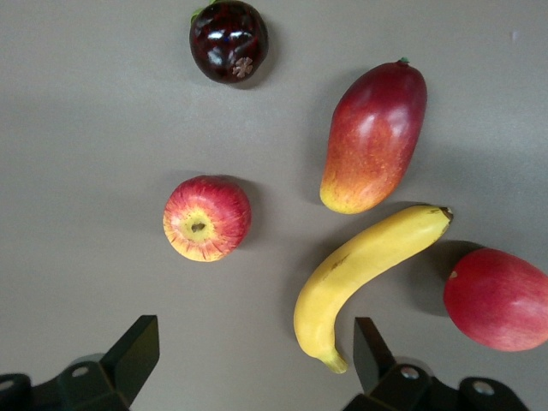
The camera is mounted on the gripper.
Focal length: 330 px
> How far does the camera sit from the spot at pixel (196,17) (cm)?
Estimated at 24.7cm.
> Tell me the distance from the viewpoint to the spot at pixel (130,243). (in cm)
Looks like 34.9cm.
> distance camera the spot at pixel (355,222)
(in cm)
I'd estimate 31.1cm.
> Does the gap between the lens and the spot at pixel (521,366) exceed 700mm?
no
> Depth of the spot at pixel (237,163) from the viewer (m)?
0.313m.
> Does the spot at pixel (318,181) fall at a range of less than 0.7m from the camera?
yes
